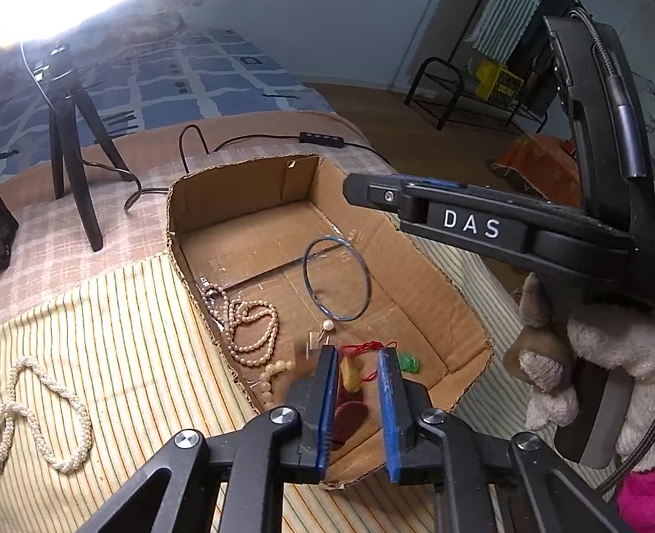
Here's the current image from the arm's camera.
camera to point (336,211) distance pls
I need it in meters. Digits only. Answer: 0.320
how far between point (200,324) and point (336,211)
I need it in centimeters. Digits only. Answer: 17.5
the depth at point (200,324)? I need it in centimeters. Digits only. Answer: 23.1
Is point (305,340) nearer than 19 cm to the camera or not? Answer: no
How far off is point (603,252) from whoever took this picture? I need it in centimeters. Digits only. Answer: 5.6
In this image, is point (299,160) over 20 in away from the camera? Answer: no
